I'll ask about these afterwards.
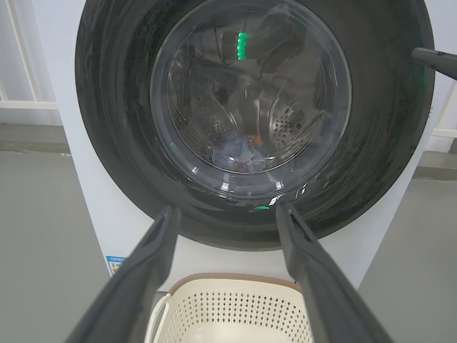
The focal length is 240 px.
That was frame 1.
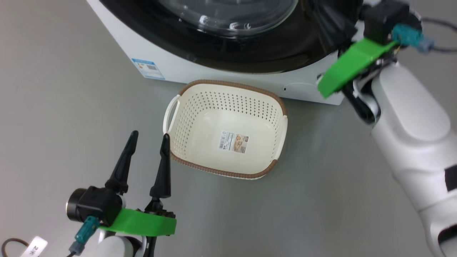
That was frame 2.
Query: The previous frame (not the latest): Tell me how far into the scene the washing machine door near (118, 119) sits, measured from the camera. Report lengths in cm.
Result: 34.2
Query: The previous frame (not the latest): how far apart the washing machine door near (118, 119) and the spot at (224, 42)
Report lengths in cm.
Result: 18.4
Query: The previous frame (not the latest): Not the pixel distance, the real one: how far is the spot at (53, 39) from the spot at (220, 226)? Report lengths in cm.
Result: 35.7
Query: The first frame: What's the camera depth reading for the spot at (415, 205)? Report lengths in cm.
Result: 93.3
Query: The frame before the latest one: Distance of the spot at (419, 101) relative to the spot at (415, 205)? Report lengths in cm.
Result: 85.7
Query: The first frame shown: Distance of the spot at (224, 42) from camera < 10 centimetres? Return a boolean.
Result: False
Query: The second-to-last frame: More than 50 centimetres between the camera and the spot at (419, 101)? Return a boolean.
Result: False
